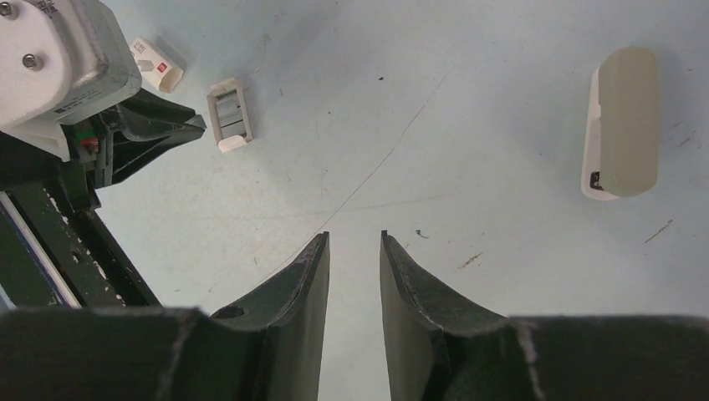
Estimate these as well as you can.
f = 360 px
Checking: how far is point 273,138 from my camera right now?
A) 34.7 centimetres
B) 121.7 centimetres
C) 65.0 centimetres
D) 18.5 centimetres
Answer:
A)
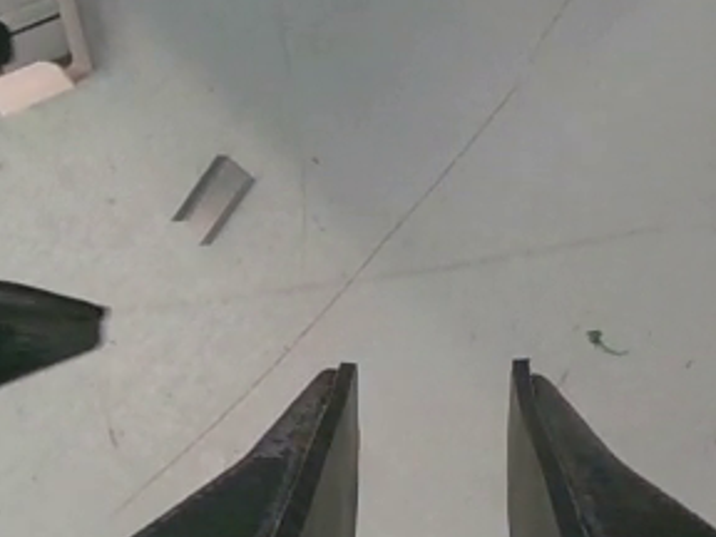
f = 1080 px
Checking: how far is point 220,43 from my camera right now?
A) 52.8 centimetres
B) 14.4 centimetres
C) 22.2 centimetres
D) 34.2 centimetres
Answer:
D)
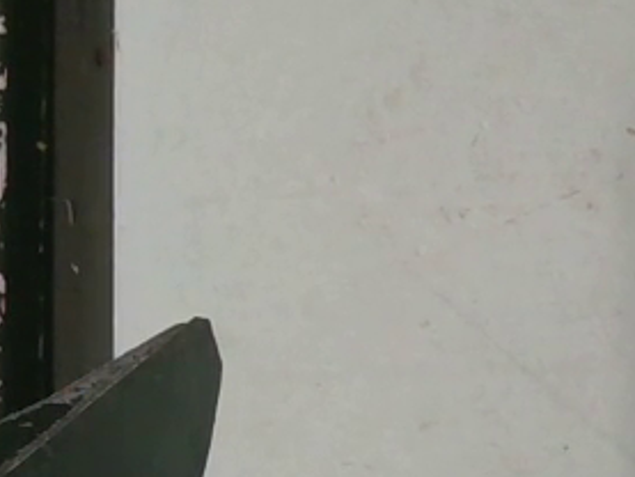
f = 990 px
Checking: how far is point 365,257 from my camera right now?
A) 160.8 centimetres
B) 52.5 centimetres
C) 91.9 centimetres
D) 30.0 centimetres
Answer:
D)
